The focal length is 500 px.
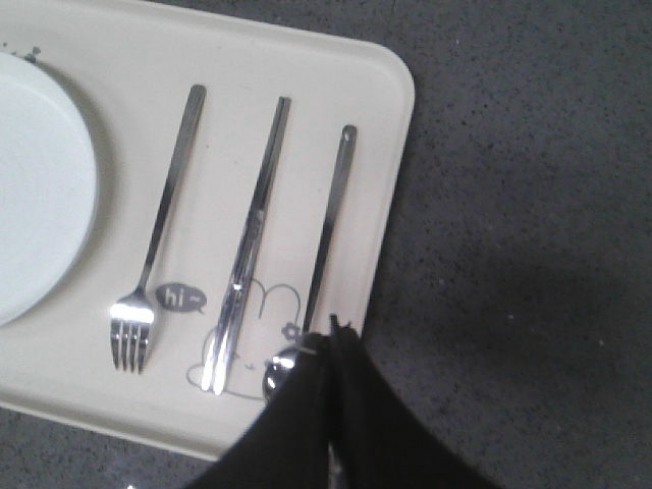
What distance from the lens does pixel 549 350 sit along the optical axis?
29.3 cm

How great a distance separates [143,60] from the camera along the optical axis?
32.6 centimetres

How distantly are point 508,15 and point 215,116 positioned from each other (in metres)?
0.196

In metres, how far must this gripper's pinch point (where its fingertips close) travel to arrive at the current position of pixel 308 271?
0.189

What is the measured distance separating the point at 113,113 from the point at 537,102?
267 millimetres

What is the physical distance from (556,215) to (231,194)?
0.198 metres

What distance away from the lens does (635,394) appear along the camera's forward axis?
0.943 ft

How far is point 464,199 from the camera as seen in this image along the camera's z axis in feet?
1.005

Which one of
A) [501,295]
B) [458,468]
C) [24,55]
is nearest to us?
[458,468]

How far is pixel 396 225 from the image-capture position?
0.307 metres

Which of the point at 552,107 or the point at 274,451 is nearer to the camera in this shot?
the point at 274,451

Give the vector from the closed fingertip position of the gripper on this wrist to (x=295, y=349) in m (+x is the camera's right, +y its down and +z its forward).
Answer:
(-0.019, 0.037, 0.180)

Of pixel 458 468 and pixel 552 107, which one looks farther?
pixel 552 107

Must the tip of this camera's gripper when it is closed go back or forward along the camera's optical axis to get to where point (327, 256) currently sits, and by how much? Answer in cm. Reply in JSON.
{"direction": "forward", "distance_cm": 18.9}

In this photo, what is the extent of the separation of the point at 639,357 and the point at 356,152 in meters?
0.202

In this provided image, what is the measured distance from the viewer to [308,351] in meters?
0.104

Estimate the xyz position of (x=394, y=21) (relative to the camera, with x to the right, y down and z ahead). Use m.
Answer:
(0.046, -0.134, 0.321)

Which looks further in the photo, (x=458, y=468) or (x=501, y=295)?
(x=501, y=295)

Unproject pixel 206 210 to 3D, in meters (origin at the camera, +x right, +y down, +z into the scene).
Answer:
(-0.073, -0.014, 0.313)

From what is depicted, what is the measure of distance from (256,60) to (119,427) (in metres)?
0.239

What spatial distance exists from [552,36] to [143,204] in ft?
0.907

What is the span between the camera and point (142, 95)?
32.4cm

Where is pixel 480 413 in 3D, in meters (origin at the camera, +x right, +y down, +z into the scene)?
(0.091, 0.104, 0.291)

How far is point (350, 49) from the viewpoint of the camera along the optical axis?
31.0 cm

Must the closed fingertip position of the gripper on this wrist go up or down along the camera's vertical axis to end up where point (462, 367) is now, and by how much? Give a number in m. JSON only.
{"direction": "down", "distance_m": 0.047}

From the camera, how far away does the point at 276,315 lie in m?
0.303

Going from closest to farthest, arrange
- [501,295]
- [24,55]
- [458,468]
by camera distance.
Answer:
[458,468], [501,295], [24,55]
